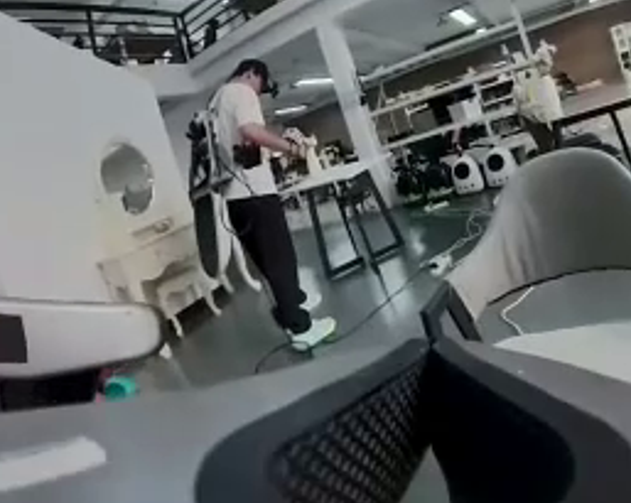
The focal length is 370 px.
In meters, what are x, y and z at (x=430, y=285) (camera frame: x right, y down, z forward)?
(0.639, 0.213, 2.085)

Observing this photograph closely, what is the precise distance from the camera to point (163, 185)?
323.2cm

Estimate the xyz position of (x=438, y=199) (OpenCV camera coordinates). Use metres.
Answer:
(1.240, -0.507, 3.668)

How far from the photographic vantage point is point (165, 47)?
5.532 metres

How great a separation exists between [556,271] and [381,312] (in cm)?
140.6

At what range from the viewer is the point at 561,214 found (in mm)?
654

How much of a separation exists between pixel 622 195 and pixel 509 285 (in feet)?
1.003

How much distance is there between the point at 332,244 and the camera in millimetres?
3767

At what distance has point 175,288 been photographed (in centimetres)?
297.7

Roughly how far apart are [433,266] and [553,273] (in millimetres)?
1626

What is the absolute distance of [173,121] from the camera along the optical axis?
5925mm

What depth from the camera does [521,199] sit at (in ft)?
2.301

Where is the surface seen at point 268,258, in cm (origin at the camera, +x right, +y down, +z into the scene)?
(-26.1, 4.3, 220.4)

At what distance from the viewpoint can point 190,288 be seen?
321.0cm

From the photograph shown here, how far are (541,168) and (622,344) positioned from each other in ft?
1.296

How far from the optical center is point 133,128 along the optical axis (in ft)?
10.203

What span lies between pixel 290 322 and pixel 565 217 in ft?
5.660
